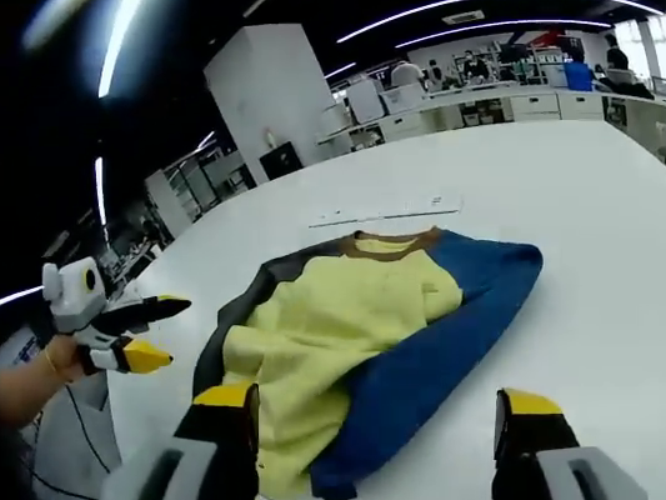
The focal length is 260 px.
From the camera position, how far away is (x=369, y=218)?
443 millimetres

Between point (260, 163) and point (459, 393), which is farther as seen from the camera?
point (260, 163)

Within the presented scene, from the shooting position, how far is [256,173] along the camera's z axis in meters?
3.047

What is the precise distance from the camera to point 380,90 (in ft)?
6.721

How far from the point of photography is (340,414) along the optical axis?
0.151 meters

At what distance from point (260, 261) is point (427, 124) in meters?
2.085

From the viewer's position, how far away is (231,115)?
2745 mm

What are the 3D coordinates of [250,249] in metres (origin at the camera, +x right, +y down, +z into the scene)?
(-0.193, -0.003, 0.595)

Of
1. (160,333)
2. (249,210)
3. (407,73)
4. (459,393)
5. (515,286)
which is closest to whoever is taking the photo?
(459,393)

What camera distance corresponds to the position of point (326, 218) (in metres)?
0.534

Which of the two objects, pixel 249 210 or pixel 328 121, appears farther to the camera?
pixel 328 121

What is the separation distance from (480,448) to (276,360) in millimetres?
154

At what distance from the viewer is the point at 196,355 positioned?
33.6 centimetres

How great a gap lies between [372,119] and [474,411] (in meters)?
2.411

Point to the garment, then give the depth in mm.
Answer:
[335, 321], 204 mm

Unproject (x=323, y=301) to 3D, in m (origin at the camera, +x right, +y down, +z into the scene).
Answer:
(-0.009, 0.046, 0.232)

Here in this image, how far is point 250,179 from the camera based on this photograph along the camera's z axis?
3260mm

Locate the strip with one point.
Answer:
(384, 211)

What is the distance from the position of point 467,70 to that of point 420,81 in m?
1.647
